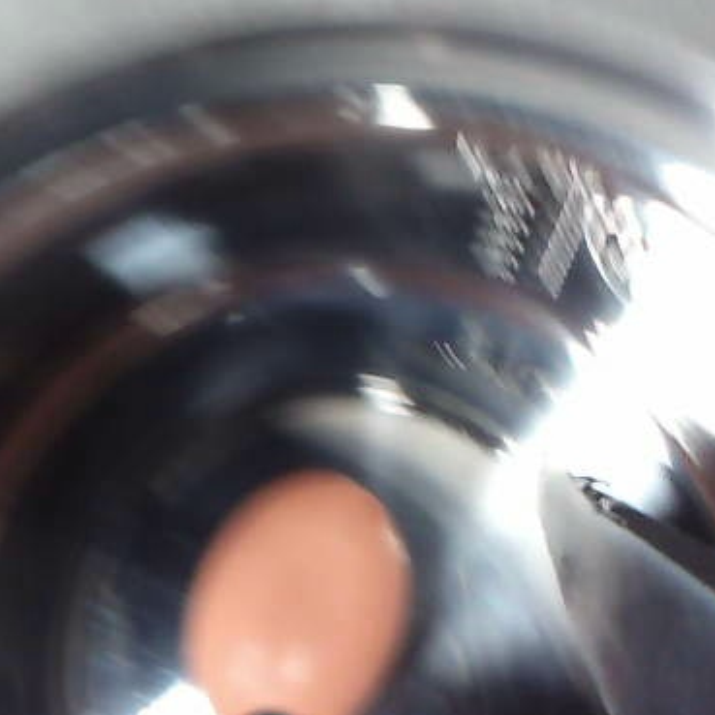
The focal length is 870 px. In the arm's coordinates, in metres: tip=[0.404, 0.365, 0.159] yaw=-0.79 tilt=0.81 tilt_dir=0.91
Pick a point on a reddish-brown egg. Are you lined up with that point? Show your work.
Reddish-brown egg: at (299, 597)
Going straight down, the gripper lands at: (283, 547)
Error right in the picture ≈ 0.004 m
Error up in the picture ≈ -0.009 m
Picture right, in the arm's axes = (cos(yaw), sin(yaw)) = (cos(-0.79), sin(-0.79)) = (0.704, -0.710)
Picture up, in the arm's axes = (-sin(yaw), cos(yaw)) = (0.710, 0.704)
Move = error right × picture right + error up × picture up = 0.004 × (0.704, -0.710) + (-0.009) × (0.710, 0.704) = (-0.004, -0.009) m
New position = tip + move = (0.404, 0.365) + (-0.004, -0.009) = (0.400, 0.356) m
Length of the move = √((-0.004)² + (-0.009)²) = 0.010 m
Lined up (within 0.02 m)? 0.010 < 0.02, so yes
